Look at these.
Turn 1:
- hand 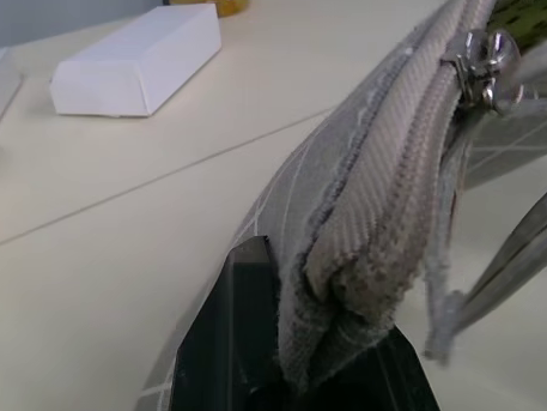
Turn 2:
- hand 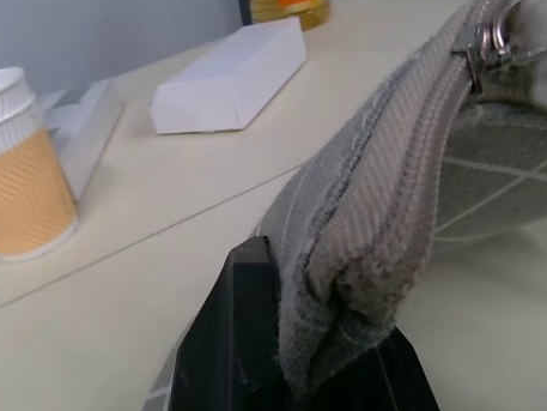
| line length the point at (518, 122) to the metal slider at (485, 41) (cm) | 1.5 |
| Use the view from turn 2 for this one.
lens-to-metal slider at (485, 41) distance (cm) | 6.7 |
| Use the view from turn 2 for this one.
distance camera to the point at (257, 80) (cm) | 38.5 |
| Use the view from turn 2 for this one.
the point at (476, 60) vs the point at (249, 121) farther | point at (249, 121) |
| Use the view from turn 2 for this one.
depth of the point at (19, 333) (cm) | 22.0 |
